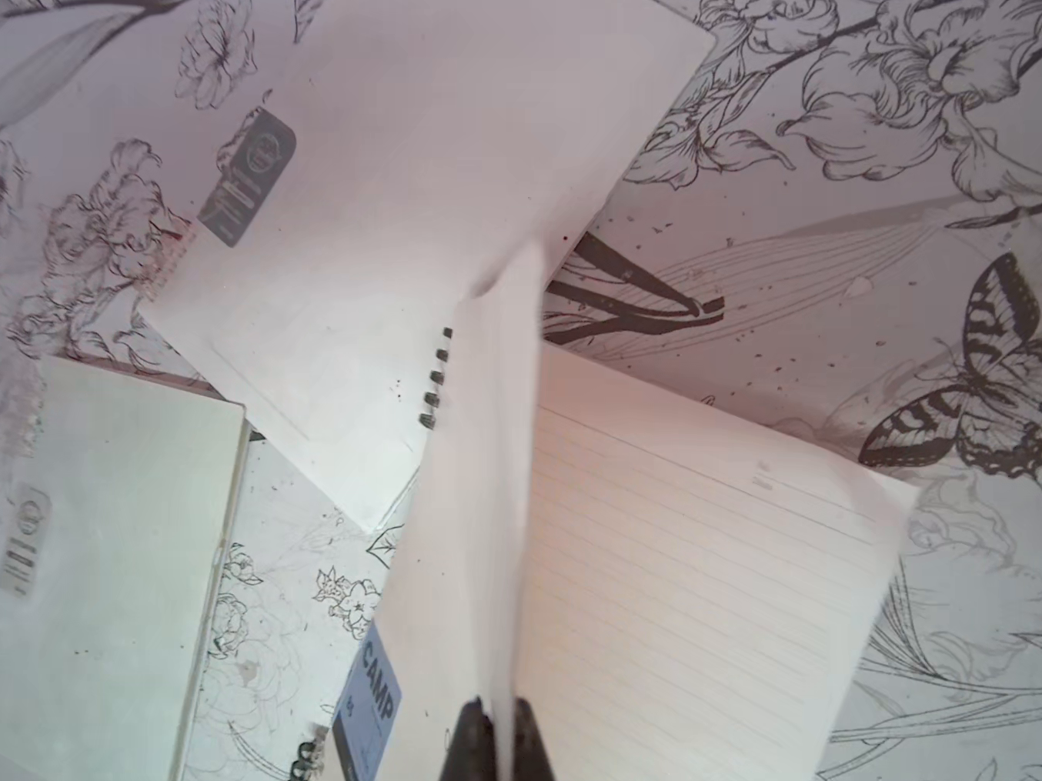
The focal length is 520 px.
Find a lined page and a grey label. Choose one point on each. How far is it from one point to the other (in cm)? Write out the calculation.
Lined page: at (714, 540), depth ≈ 21.5 cm
Grey label: at (268, 146), depth ≈ 27.5 cm
Difference in the image plane ≈ 28.0 cm
Depth difference = 27.5 - 21.5 = 6.0 cm
Distance = √(difference in the image plane² + depth difference²) = √(28.0² + 6.0²) = 28.6 cm
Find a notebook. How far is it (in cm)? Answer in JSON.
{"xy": [447, 133], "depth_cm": 25.1}
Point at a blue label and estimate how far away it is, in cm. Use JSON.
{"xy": [370, 685], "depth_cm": 24.9}
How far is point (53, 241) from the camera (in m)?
0.32
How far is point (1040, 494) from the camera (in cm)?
19.2
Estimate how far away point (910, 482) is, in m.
0.20
